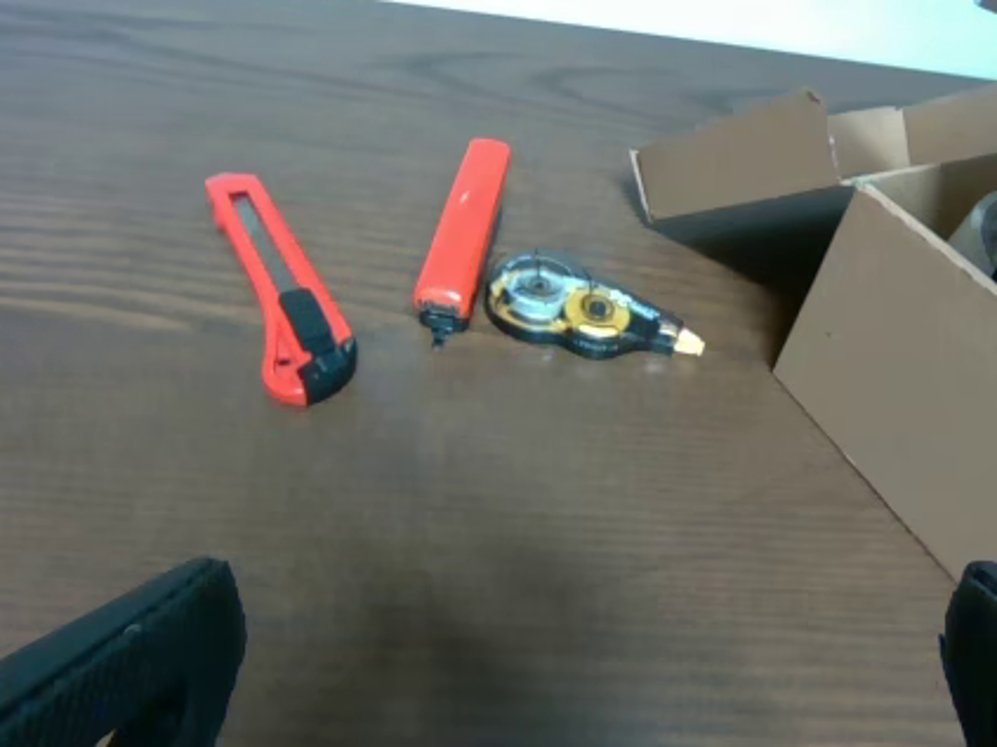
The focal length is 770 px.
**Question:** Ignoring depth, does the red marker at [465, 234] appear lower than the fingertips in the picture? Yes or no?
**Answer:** No.

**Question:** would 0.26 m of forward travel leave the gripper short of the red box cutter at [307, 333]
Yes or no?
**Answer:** No.

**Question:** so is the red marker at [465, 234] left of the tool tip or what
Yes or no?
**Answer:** Yes.

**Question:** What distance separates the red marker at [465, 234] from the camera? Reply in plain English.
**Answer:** Looks like 0.316 m.

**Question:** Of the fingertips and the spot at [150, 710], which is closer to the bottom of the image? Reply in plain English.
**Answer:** The spot at [150, 710] is closer to the bottom edge than the fingertips.

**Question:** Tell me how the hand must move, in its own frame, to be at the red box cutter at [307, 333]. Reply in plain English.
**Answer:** It's 0.107 m to the left, 0.056 m down and 0.191 m forward in the gripper's frame.

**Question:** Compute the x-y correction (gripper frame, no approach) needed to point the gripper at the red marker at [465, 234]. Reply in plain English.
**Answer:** Aligning the claw with the red marker at [465, 234] in gripper coordinates takes 0.051 m to the left and 0.030 m down.

